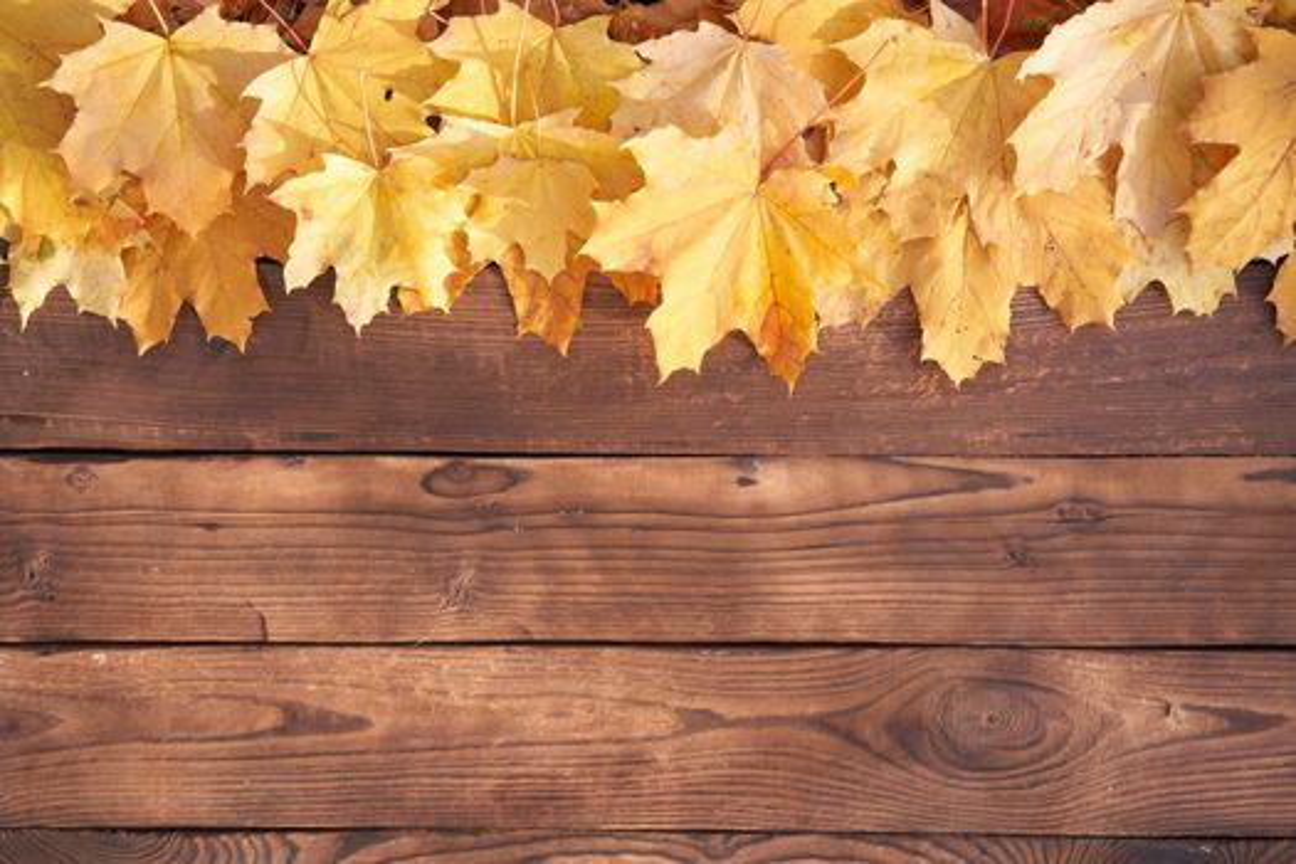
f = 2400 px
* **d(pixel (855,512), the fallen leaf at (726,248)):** 0.8 ft
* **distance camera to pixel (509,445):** 5.2 ft
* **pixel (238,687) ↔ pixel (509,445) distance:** 0.8 ft
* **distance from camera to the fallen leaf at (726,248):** 4.8 ft
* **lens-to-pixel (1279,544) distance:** 5.2 ft
